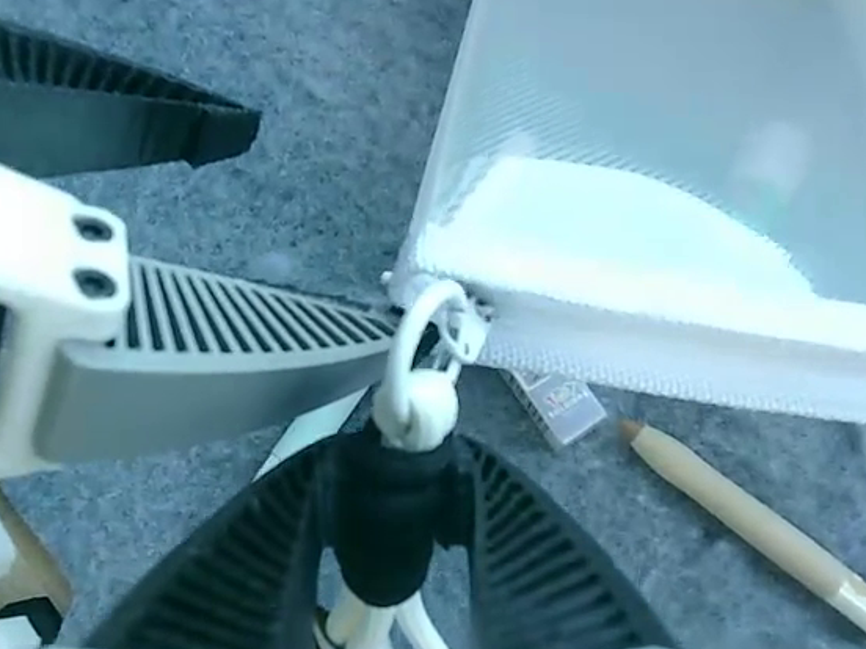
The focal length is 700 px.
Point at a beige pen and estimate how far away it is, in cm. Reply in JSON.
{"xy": [794, 552], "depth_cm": 18.9}
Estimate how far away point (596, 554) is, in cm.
9.4
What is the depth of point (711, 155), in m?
0.21
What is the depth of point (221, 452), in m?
0.21
